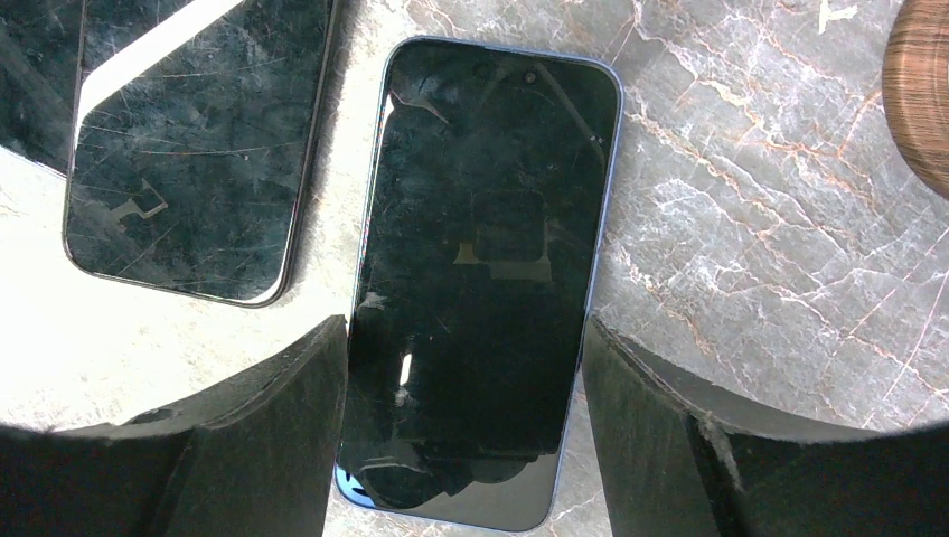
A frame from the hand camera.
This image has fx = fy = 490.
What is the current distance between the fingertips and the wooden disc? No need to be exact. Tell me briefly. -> Approximately 16cm.
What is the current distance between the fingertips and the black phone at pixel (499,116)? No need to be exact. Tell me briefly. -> Approximately 6cm.
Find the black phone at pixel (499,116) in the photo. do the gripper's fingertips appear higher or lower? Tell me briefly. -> In the photo, the gripper's fingertips appear lower than the black phone at pixel (499,116).
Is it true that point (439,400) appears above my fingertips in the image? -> No.
